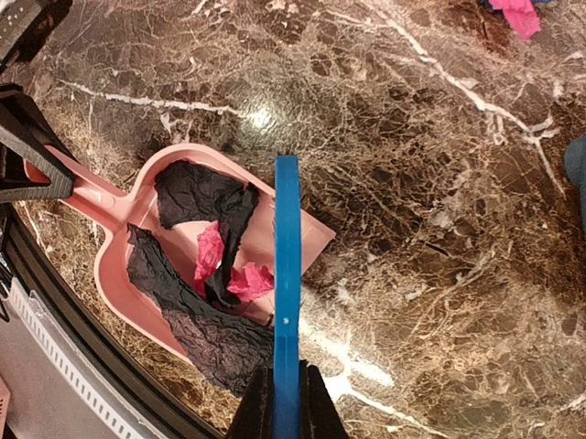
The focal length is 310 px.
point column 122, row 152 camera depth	9.8 inches
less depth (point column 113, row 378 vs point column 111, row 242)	point column 111, row 242
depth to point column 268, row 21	8.3 inches
